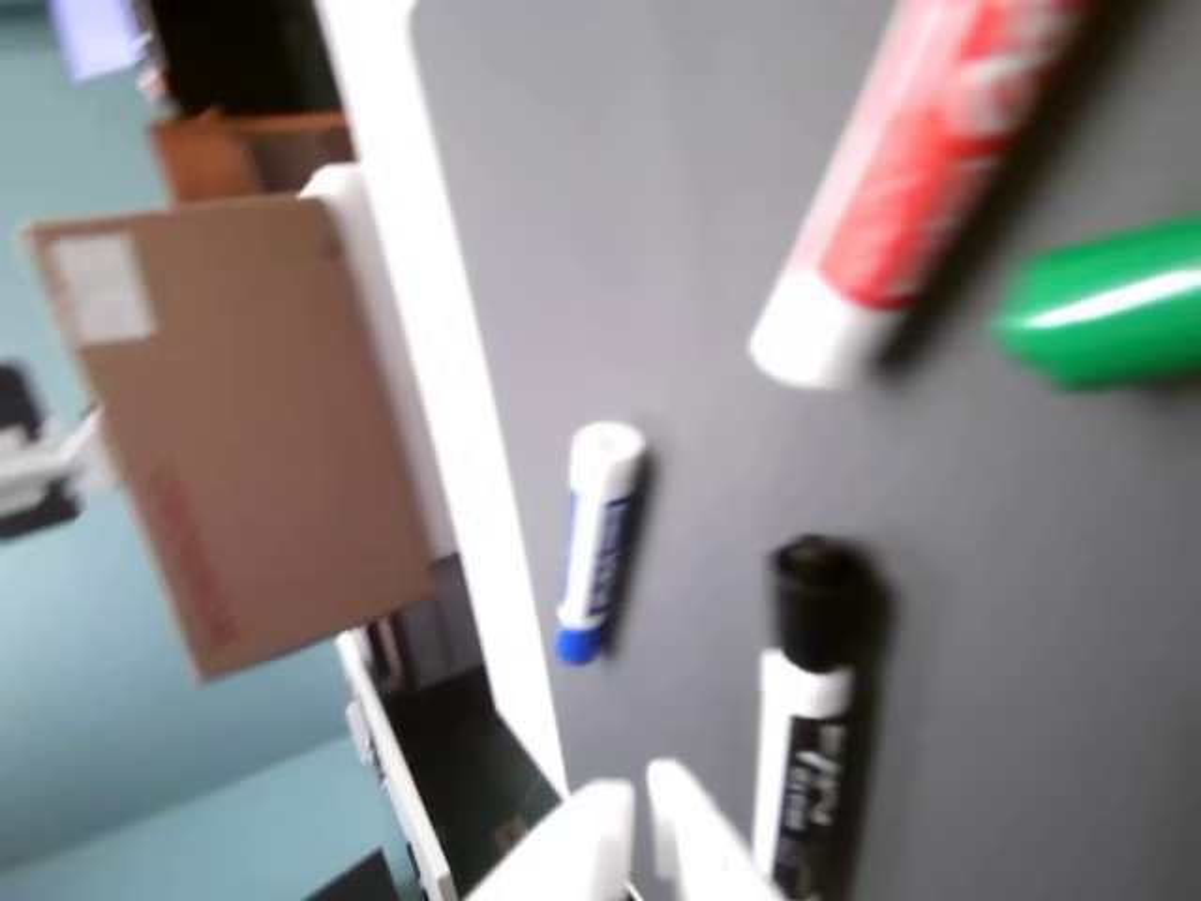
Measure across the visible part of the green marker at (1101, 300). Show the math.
Physical size ≈ 1.6 cm
Endpoints: (1092, 243), (1115, 384)
Size in the image = √((1115 - 1092)² + (384 - 243)²) = 143 px
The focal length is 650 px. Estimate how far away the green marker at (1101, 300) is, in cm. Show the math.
Distance = focal length × physical size / size in the image = 650 × 1.6 / 143 = 7.3 cm
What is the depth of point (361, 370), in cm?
63.8
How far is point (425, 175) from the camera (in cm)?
29.0
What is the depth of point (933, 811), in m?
0.134
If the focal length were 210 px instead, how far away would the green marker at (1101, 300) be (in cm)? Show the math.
Distance = focal length × physical size / size in the image = 210 × 1.6 / 143 = 2.3 cm
